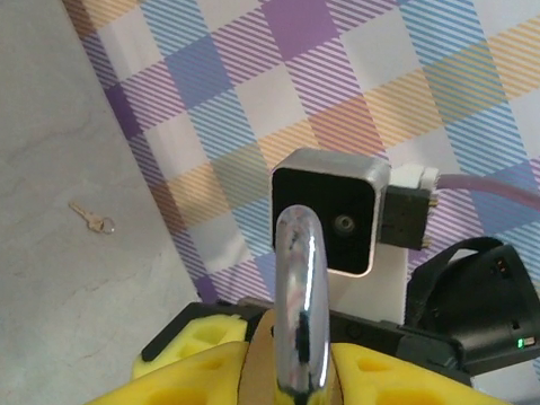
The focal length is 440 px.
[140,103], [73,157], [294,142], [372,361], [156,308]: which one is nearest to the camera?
[372,361]

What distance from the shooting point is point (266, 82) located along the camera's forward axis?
0.669 meters

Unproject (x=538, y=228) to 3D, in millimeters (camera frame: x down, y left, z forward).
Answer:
(37, -384, 615)

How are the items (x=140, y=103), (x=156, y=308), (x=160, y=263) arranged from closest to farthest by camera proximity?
(x=156, y=308)
(x=160, y=263)
(x=140, y=103)

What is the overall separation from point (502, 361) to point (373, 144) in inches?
18.13

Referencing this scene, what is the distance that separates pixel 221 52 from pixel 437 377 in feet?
2.178

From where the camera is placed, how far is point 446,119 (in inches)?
24.13

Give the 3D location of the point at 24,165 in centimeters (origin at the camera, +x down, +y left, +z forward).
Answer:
(-4.0, 26.3, 48.2)

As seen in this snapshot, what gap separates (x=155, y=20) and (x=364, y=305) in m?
0.637

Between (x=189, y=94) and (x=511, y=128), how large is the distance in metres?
0.477

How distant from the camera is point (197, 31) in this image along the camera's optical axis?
67.8 centimetres

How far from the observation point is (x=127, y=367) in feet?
1.684

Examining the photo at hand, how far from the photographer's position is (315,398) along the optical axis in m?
0.064

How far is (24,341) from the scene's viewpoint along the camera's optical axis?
1.354 feet

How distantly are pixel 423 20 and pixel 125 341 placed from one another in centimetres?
56.2

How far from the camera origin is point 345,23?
24.38 inches

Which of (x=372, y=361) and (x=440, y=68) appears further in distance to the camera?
(x=440, y=68)

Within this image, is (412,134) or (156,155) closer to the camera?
(412,134)

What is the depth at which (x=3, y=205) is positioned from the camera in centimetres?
44.2

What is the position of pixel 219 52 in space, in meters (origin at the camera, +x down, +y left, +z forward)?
(-0.229, 0.077, 0.677)

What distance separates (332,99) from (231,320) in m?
0.527

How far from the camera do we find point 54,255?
0.476 metres

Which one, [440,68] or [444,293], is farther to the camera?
[440,68]
